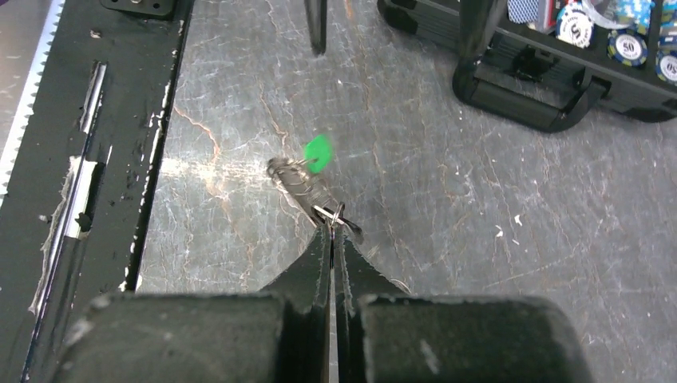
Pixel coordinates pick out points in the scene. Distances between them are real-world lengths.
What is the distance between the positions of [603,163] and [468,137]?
0.152m

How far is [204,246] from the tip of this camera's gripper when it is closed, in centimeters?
19.8

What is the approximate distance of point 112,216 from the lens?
0.304 meters

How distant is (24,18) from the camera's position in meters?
0.335

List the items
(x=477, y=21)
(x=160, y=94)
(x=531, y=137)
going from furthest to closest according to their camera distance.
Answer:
1. (x=531, y=137)
2. (x=160, y=94)
3. (x=477, y=21)

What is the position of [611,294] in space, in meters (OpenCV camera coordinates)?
(0.270, 0.100, 0.336)

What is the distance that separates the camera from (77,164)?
308mm

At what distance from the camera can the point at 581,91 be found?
33.2cm

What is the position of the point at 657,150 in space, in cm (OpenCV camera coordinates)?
(35.3, -4.7, 37.8)

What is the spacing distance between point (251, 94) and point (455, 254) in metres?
0.253

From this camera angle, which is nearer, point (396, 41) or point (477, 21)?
point (477, 21)

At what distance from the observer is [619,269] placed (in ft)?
1.123

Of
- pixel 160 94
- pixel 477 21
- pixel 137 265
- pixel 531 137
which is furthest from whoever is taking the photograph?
pixel 531 137

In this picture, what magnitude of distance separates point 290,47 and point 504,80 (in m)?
0.229

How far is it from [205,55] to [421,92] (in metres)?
0.226

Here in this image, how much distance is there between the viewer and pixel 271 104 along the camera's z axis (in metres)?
0.343

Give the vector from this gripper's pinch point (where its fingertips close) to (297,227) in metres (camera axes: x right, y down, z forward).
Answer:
(-0.035, 0.015, 0.170)

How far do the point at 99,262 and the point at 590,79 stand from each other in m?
0.475

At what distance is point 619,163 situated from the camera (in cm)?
36.9

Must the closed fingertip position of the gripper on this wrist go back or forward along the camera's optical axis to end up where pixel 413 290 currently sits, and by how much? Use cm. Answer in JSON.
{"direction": "forward", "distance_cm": 16.8}

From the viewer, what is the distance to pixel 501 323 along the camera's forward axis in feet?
0.105

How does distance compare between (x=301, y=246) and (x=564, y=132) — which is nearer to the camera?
(x=301, y=246)

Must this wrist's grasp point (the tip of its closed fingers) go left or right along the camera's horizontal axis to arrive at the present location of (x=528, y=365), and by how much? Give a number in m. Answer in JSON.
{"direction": "right", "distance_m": 0.018}

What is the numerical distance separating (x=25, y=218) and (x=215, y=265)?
0.545 ft

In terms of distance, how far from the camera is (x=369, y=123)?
13.76 inches

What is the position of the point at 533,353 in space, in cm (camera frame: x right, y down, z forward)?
(1.7, 1.4, 3.0)

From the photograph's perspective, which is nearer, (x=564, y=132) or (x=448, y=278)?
(x=448, y=278)
